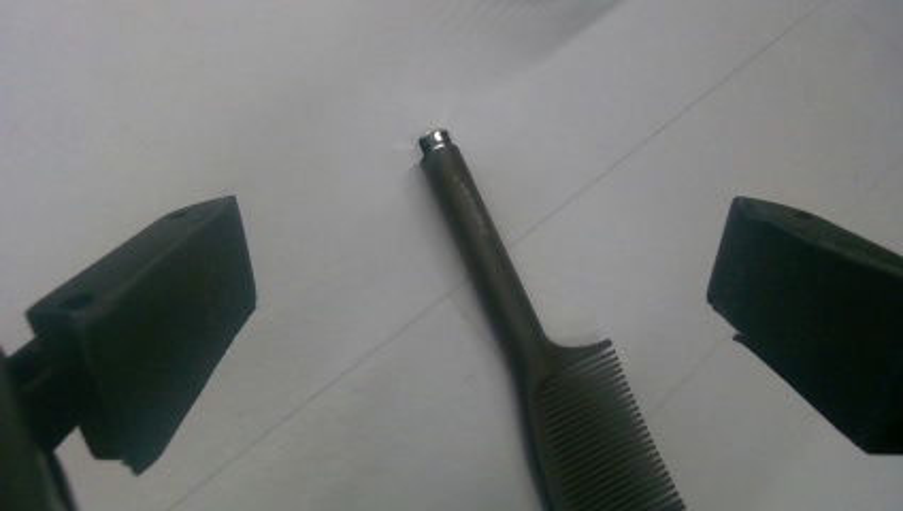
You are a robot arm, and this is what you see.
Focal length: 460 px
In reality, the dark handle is 0.018 meters wide.
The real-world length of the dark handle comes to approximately 0.113 meters.
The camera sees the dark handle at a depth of 0.194 meters.
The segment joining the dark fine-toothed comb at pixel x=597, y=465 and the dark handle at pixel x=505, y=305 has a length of 0.073 meters.
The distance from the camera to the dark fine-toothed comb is 0.183 meters.
